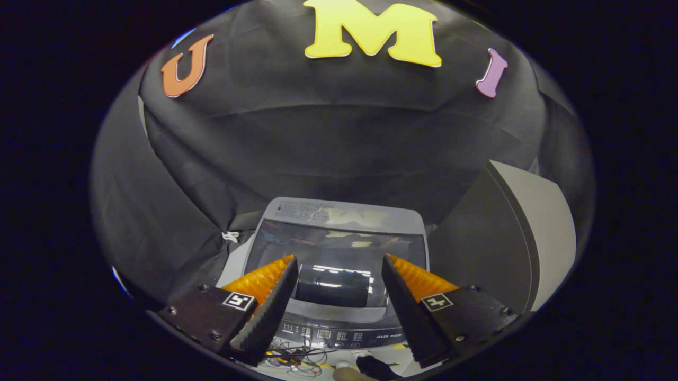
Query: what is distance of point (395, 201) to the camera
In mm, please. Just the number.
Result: 788
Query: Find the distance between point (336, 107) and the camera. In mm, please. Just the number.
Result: 422
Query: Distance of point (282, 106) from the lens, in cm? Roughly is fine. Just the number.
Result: 41
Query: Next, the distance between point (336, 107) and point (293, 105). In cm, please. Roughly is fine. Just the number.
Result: 12
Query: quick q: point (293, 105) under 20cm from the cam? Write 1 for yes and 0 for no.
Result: 0
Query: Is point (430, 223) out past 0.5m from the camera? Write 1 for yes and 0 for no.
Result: 1
